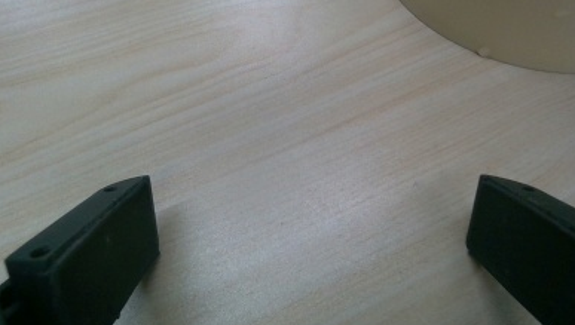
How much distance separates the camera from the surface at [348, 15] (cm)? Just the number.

15.2

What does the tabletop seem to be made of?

Wood or wood-look laminate

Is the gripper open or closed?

Open

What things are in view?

Two dark gripper fingers, a pale wood-grain surface and part of a tan, curved-edged object.

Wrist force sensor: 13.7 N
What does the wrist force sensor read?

13.7 N

